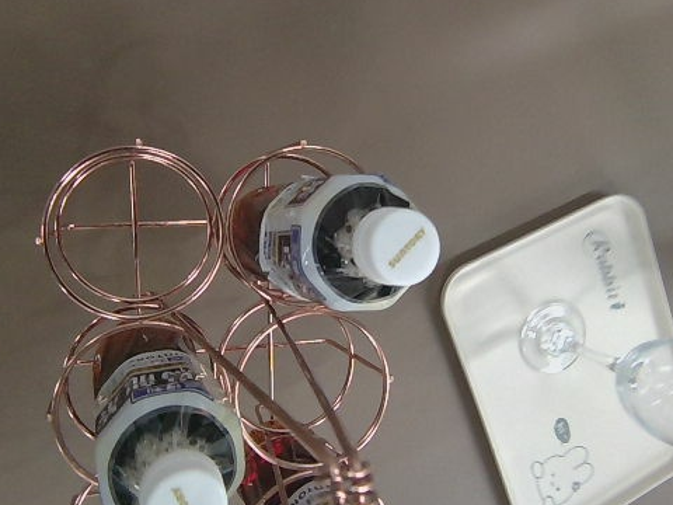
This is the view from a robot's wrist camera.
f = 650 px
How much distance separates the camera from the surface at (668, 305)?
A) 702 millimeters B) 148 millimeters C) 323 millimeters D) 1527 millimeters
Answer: A
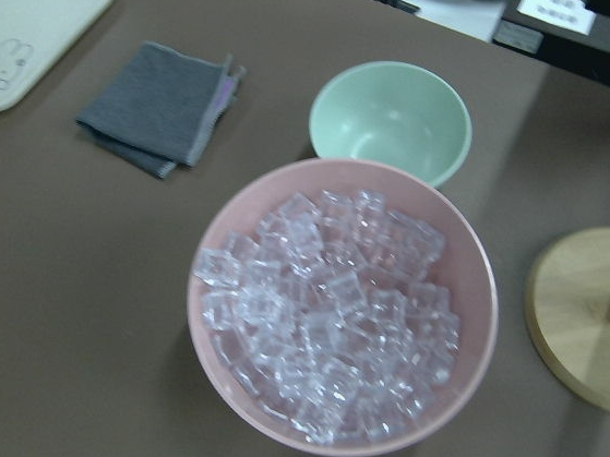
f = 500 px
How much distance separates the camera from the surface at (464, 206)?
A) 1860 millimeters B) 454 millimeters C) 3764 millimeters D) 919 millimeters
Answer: B
